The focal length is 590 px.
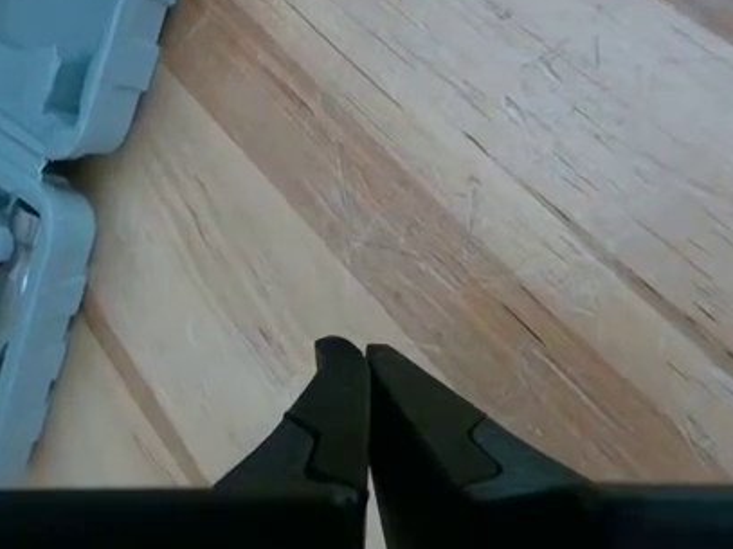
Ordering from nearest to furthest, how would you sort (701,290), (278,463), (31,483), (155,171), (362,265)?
(278,463) < (701,290) < (362,265) < (155,171) < (31,483)

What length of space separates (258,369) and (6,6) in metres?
0.151

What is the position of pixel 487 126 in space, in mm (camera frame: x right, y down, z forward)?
(27, -33, 134)

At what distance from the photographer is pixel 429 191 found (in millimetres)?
140

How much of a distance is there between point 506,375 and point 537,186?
0.042 meters

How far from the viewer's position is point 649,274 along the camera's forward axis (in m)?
0.121

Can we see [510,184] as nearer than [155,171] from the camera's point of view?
Yes

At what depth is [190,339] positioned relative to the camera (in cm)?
17.5

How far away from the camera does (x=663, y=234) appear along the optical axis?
12.0cm

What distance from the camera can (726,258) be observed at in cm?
11.5

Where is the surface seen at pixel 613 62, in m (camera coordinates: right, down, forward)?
(0.049, -0.043, 0.122)

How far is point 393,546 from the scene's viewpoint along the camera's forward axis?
0.084 meters

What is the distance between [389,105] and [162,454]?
127 millimetres

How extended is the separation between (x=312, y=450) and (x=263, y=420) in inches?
4.10

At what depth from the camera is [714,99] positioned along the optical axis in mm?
115

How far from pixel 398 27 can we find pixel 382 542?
128mm

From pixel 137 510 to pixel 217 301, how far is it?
0.139 m

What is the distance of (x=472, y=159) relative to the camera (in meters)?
0.135

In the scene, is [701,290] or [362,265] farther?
[362,265]

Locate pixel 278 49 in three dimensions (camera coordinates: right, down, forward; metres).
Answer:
(-0.024, -0.061, 0.157)

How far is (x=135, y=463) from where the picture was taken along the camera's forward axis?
0.614 feet

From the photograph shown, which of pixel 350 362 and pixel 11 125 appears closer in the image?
pixel 350 362

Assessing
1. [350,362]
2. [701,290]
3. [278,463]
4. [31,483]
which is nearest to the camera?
[278,463]
